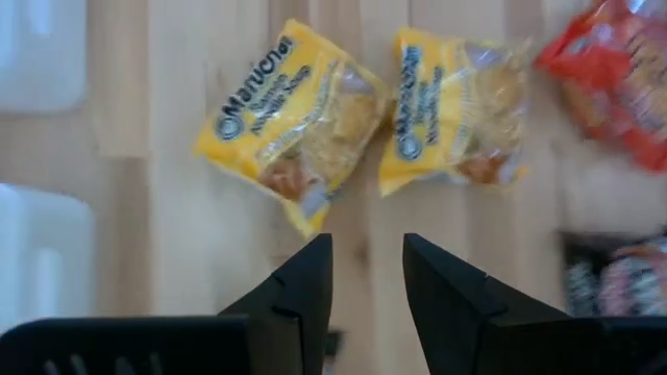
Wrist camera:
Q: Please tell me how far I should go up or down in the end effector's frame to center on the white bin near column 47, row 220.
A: down by 31 mm
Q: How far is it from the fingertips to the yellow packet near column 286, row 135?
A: 157 mm
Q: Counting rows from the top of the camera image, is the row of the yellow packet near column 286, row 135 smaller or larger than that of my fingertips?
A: smaller
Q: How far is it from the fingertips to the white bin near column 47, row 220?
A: 209 mm
